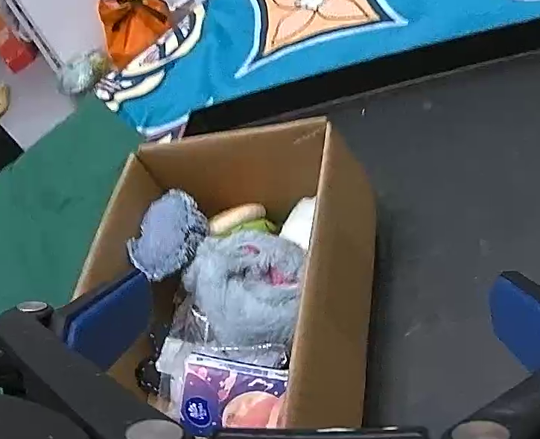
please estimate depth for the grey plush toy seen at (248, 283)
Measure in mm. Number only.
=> 314
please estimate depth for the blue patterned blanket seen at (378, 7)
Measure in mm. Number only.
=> 523
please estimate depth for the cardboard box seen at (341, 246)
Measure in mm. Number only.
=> 293
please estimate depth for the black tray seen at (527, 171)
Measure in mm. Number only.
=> 341
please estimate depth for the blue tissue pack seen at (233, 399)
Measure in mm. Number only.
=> 266
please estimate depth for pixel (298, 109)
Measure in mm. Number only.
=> 474
